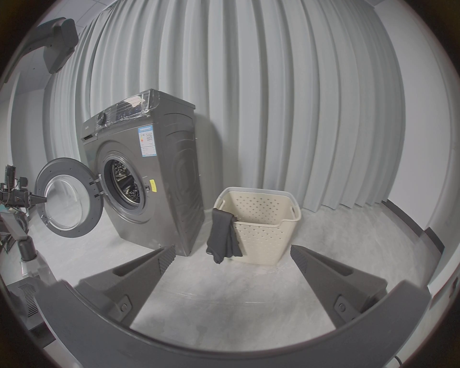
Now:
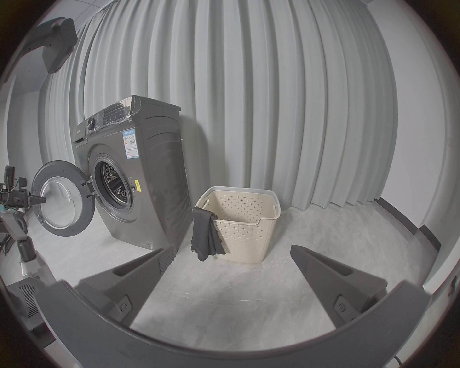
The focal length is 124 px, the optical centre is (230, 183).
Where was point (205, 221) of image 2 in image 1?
[226, 223]
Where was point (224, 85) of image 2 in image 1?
[239, 84]
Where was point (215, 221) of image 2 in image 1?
[235, 223]
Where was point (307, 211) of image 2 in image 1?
[318, 212]
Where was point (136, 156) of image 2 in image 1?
[154, 154]
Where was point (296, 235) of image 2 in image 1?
[308, 236]
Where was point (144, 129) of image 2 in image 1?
[162, 126]
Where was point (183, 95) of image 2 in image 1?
[197, 93]
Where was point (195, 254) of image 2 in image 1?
[211, 256]
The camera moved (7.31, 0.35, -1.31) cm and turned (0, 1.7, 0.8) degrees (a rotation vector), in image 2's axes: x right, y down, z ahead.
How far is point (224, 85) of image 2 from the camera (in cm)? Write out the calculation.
In image 1: (239, 84)
Lens distortion: too large to triangulate
Depth ≈ 75.9 cm
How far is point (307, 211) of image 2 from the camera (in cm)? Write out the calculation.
In image 1: (318, 212)
Lens distortion: too large to triangulate
Depth ≈ 104.0 cm
